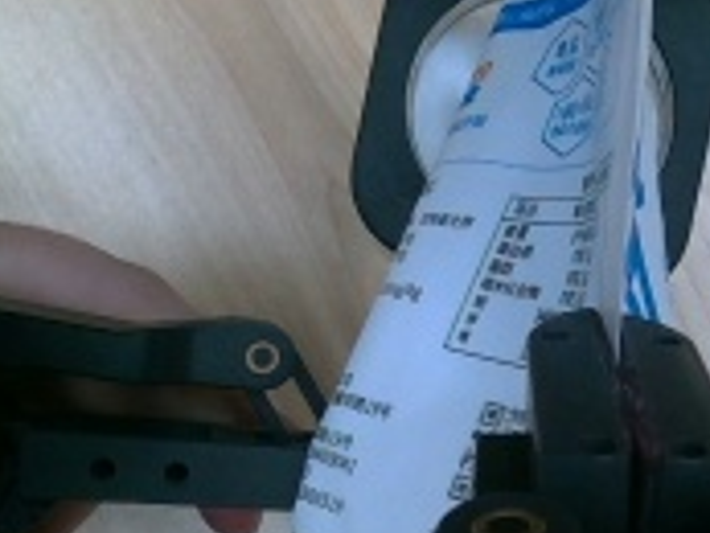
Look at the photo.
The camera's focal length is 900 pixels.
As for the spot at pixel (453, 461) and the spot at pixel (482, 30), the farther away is the spot at pixel (482, 30).
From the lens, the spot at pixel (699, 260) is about 260 mm away.
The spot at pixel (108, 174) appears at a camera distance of 282 mm.
